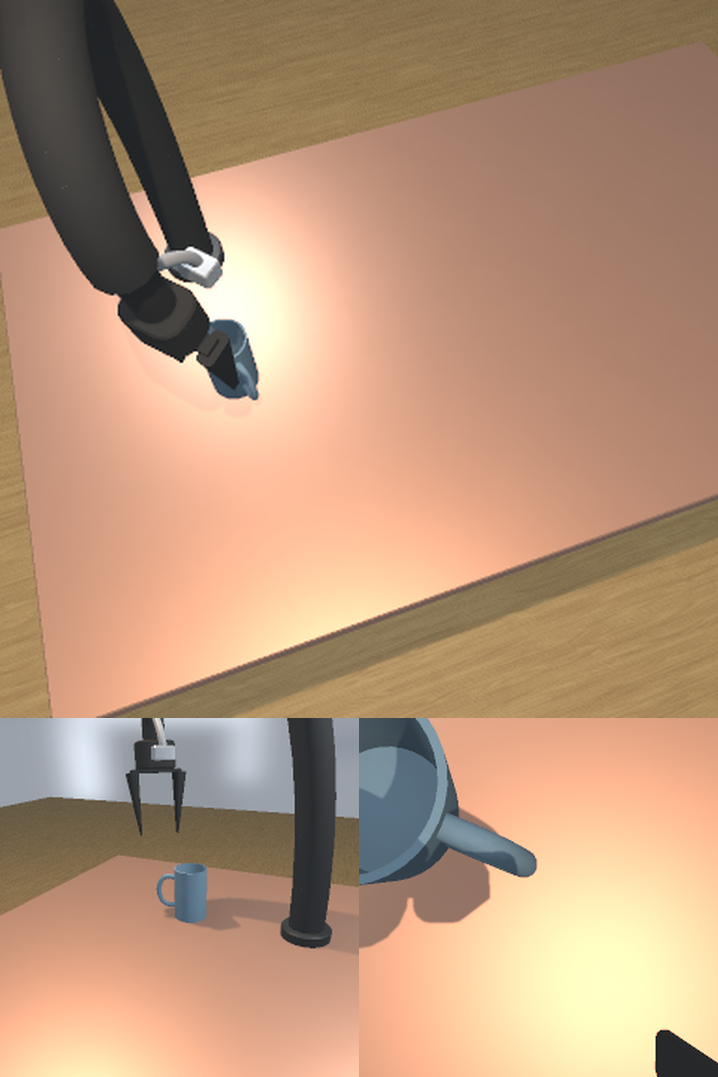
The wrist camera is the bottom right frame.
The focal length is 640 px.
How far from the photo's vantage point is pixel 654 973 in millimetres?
308

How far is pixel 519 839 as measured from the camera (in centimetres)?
30.0

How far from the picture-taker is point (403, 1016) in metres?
0.30

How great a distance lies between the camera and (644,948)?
30.7 cm

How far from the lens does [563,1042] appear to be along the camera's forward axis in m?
0.30

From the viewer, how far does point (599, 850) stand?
0.30 metres

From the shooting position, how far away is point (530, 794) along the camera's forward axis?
0.982 feet

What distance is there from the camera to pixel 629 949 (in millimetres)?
306
